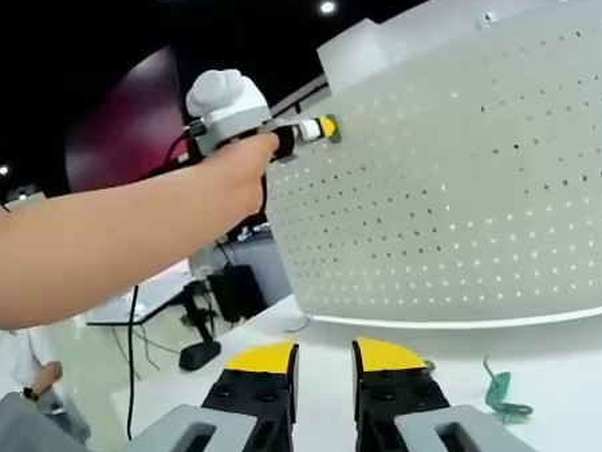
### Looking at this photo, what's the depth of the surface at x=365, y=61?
Estimated at 247.1 centimeters.

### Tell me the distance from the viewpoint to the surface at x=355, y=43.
247.0 centimeters, roughly.

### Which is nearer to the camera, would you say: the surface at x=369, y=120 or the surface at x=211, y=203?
The surface at x=211, y=203 is closer to the camera.

